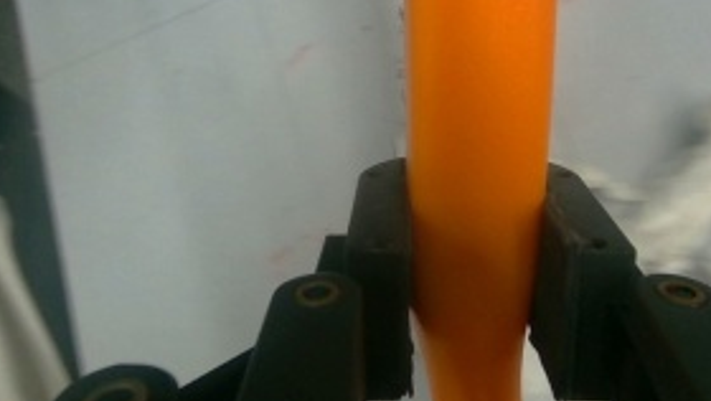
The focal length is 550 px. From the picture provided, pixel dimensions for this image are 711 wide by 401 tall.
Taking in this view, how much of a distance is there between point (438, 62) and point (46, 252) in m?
0.26

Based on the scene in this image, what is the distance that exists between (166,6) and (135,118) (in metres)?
0.05

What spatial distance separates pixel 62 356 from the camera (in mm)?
281

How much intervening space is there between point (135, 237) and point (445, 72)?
0.600ft

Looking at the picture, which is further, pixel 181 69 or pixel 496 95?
pixel 181 69

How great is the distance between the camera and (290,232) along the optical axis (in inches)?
8.42

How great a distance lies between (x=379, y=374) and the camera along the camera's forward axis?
81 millimetres

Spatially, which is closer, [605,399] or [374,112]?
[605,399]

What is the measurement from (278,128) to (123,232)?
74mm

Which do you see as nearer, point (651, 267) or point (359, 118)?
point (651, 267)

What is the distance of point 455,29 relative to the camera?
0.08m

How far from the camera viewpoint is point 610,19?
0.20 meters

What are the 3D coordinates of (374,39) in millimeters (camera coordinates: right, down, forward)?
(8, -65, 220)

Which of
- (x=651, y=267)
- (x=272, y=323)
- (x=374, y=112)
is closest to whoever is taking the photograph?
(x=272, y=323)

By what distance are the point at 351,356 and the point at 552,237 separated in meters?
0.04

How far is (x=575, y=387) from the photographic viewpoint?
7.7 centimetres

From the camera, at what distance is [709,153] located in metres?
0.18

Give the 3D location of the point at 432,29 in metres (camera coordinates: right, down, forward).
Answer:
(0.011, -0.025, 0.078)

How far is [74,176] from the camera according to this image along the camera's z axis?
0.24m

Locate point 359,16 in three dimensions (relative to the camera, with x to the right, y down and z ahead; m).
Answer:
(0.002, -0.075, 0.223)

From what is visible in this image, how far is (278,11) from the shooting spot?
233 mm

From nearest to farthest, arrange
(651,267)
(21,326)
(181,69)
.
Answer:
(651,267), (181,69), (21,326)
